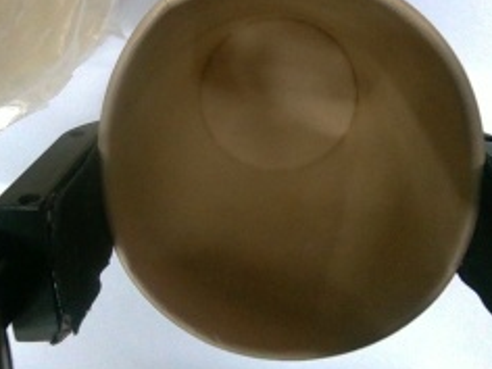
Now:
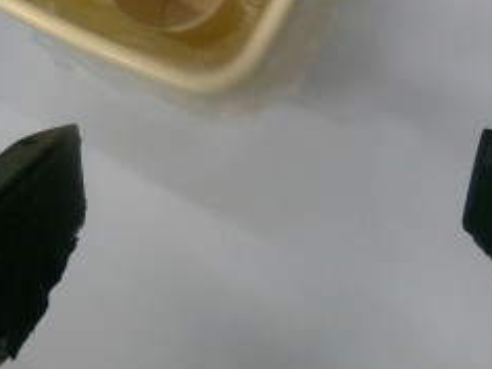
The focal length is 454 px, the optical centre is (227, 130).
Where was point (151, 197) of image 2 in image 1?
hidden
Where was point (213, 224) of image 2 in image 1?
hidden
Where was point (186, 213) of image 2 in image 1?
hidden
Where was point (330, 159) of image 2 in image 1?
hidden
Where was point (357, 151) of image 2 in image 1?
hidden
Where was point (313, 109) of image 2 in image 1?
hidden
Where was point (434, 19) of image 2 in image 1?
out of view
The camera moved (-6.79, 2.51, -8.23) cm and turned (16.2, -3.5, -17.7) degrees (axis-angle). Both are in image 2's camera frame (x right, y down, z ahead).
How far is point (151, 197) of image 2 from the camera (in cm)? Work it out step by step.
In image 1: hidden, so can't triangulate
Depth by eye ≈ 32.3 cm
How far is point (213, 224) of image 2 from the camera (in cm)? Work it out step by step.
In image 1: hidden, so can't triangulate
Depth by eye ≈ 31.8 cm
